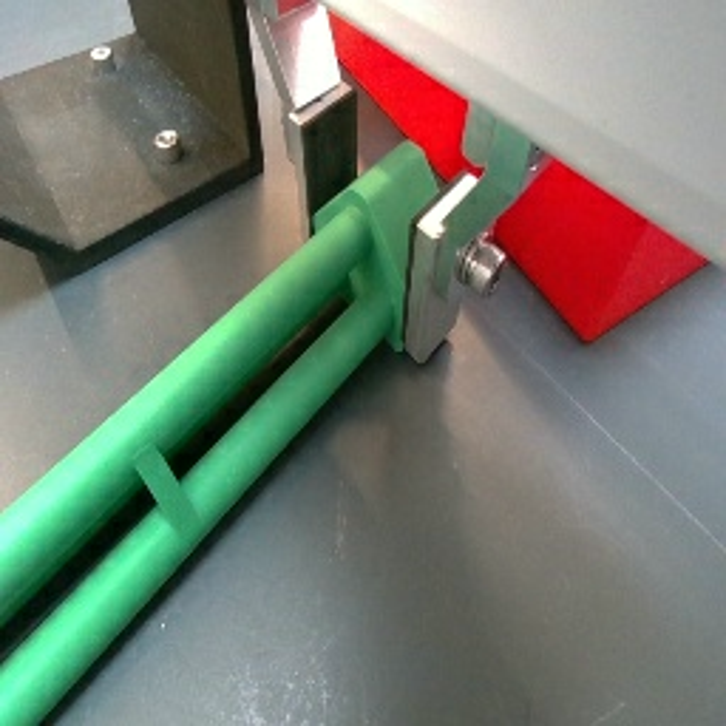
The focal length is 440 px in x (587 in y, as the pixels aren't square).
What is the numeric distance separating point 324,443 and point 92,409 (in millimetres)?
70

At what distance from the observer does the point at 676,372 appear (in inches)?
5.54

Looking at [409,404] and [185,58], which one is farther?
[185,58]

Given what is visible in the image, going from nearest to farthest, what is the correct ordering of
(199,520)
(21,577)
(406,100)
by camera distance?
(21,577), (199,520), (406,100)

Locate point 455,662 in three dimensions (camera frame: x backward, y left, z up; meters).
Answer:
(-0.100, -0.023, -0.051)

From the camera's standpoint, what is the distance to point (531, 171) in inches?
4.03

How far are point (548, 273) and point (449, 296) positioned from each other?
43mm

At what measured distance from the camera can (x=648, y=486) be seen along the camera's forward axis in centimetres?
12.1

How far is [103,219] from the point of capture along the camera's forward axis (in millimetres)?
162

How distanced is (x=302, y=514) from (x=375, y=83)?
166 millimetres

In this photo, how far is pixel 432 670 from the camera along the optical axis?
0.099m

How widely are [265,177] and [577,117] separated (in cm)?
14.6

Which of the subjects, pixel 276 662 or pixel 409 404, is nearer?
pixel 276 662

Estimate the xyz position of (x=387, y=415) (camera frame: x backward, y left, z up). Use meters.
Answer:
(-0.131, -0.010, -0.012)

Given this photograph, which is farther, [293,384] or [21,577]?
[293,384]

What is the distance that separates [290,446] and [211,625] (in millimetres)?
39

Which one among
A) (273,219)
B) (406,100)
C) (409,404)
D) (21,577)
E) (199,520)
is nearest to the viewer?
(21,577)

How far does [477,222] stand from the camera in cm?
11.4

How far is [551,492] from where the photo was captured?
0.120 m

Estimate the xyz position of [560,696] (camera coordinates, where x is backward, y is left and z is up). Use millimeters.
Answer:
(-97, -45, -55)

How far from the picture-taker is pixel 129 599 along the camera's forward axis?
4.10 inches

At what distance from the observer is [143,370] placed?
138 mm

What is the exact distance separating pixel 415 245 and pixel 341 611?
0.237ft
